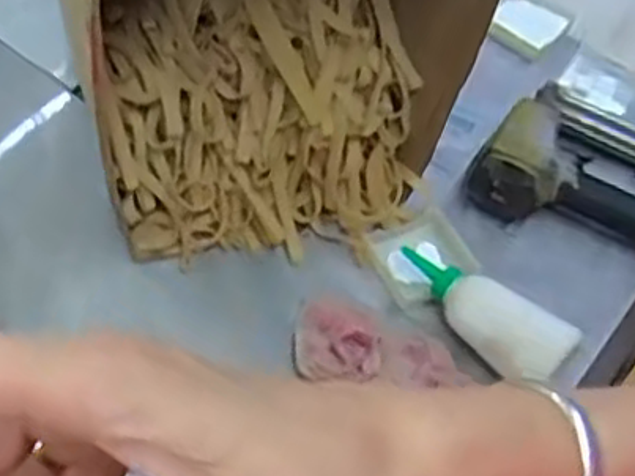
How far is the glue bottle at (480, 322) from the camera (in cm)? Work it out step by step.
Opposite edges: (399, 248), (576, 349)
Actual span ≈ 16.2 cm
Span in the image = √((576 − 399)² + (349 − 248)²) = 204 px
Focal length ≈ 930 px
Depth = focal length × actual span ÷ span in the image = 930 × 16.2 ÷ 204 = 73.9 cm
